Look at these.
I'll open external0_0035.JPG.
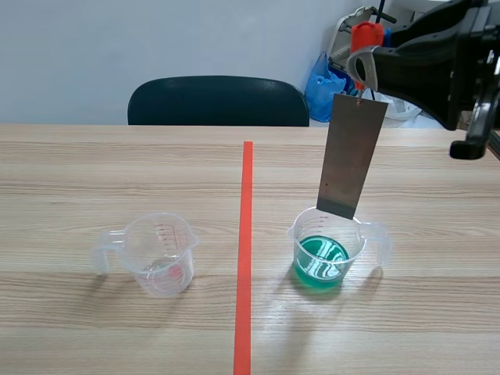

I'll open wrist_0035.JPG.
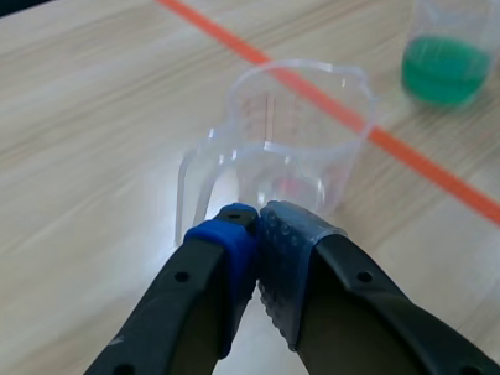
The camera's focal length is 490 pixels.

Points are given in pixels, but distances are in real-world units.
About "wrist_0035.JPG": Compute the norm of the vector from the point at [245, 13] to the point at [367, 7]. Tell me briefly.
I get 14.4 cm.
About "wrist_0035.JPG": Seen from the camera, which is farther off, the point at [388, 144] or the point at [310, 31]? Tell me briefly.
The point at [310, 31].
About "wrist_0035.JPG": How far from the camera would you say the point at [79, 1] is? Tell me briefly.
Somewhere near 56.7 cm.
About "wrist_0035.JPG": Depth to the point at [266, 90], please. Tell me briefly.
Around 34.6 cm.
